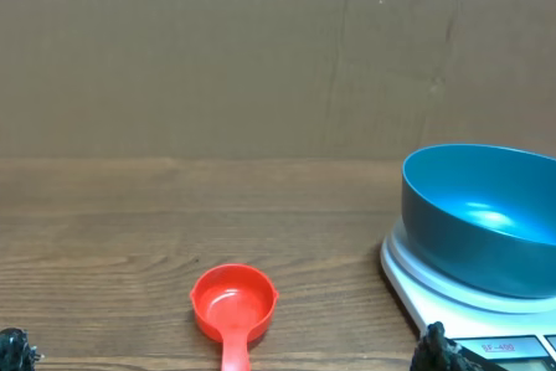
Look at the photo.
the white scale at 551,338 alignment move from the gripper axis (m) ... right 0.233 and down 0.138
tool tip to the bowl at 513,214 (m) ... 0.393
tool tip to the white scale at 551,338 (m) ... 0.309
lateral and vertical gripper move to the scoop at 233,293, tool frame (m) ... right 0.005 and down 0.136
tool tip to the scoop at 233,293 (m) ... 0.239
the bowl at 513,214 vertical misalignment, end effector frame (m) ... down 0.099
